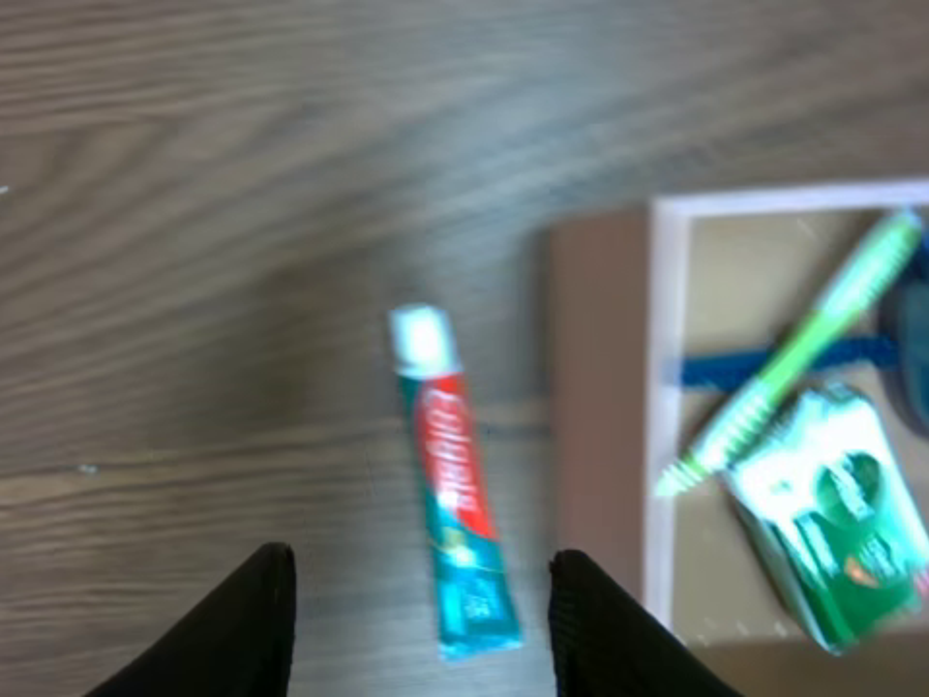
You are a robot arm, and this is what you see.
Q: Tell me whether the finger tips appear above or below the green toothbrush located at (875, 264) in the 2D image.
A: below
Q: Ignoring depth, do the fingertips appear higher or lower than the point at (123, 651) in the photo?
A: higher
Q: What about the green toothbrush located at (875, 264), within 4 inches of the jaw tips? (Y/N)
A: N
